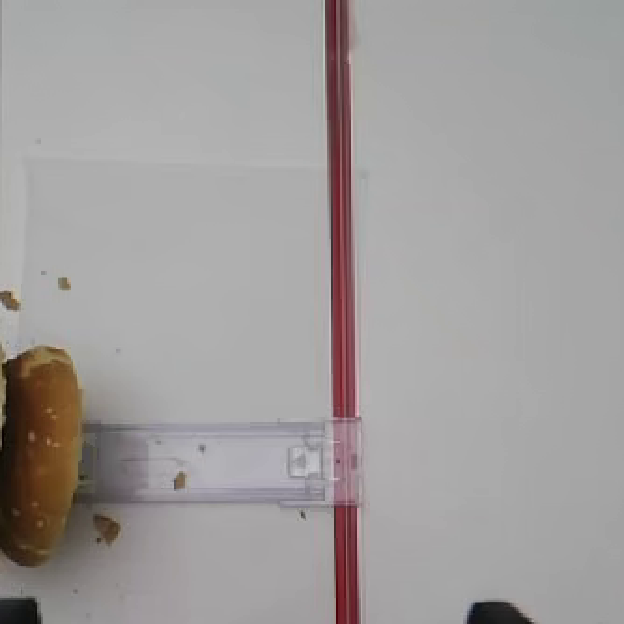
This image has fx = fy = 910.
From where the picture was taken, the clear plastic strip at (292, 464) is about 40.2 centimetres away.
